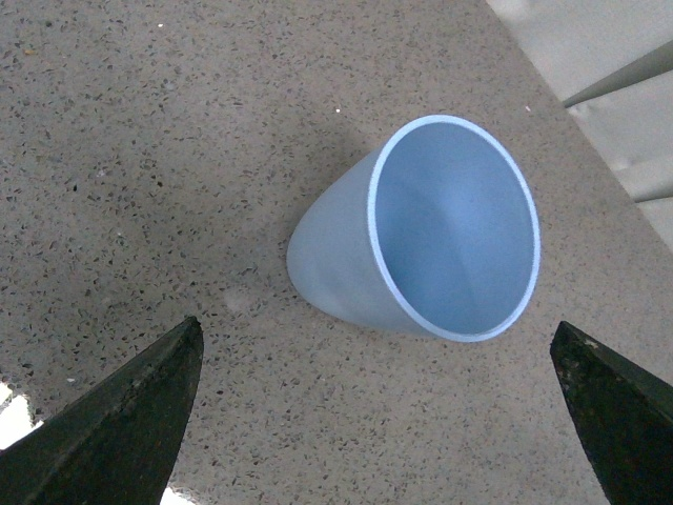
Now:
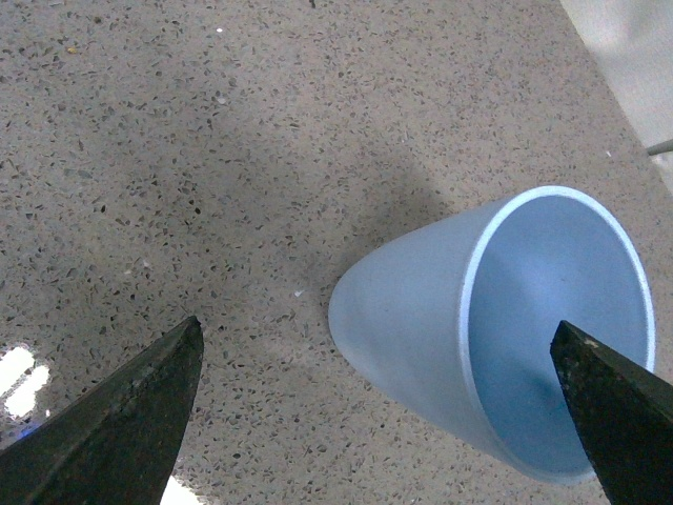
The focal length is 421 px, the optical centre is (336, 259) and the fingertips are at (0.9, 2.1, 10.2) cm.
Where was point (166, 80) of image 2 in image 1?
[117, 72]
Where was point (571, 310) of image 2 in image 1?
[480, 226]
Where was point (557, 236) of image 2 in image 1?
[456, 162]
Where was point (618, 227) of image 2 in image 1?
[499, 146]
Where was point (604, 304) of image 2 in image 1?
[501, 215]
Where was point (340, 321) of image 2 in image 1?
[297, 269]
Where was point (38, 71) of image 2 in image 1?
[1, 72]
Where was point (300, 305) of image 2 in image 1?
[261, 259]
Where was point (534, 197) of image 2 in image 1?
[419, 125]
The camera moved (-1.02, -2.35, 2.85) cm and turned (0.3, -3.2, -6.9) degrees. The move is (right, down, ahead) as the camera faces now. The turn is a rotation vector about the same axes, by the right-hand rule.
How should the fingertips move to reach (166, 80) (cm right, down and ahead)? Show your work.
Same point in image 1: (117, 72)
Lens distortion: small
Corrected for the turn = (117, 72) rotated by (-0.3, 3.2, 6.9) degrees = (169, 56)
Shift in y = 56 - 80 = -24 px
Pixels from centre = 56 - 259 = -203 px
Depth = (focal length * move down - pixels from centre * move ahead) / shift = (421 * (-2.35) - (-203) * 2.85) / (-24) = (-989.35 - (-578.55)) / (-24) = -410.8 / (-24) = 17.1 cm
Right of the camera = (x - centre x) * depth / focal length = (166 - 336) * 17.1 / 421 = -6.9 cm
Down from the camera = (y - centre y) * depth / focal length = (80 - 259) * 17.1 / 421 = -7.3 cm
Offset = (right, down, depth) - fingertips = (-6.9, -7.3, 17.1) - (0.9, 2.1, 10.2) = (-7.8, -9.4, 6.9) cm
Would the fingertips close on that exact spot? no
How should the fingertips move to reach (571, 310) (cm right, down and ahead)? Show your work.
Same point in image 1: (480, 226)
Lens distortion: small
Corrected for the turn = (480, 226) rotated by (-0.3, 3.2, 6.9) degrees = (510, 247)
Shift in y = 247 - 310 = -63 px
Pixels from centre = 247 - 259 = -12 px
Depth = (focal length * move down - pixels from centre * move ahead) / shift = (421 * (-2.35) - (-12) * 2.85) / (-63) = (-989.35 - (-34.2)) / (-63) = -955.15 / (-63) = 15.2 cm
Right of the camera = (x - centre x) * depth / focal length = (571 - 336) * 15.2 / 421 = 8.5 cm
Down from the camera = (y - centre y) * depth / focal length = (310 - 259) * 15.2 / 421 = 1.8 cm
Offset = (right, down, depth) - fingertips = (8.5, 1.8, 15.2) - (0.9, 2.1, 10.2) = (7.6, -0.3, 5.0) cm
Would the fingertips close on that exact spot? no
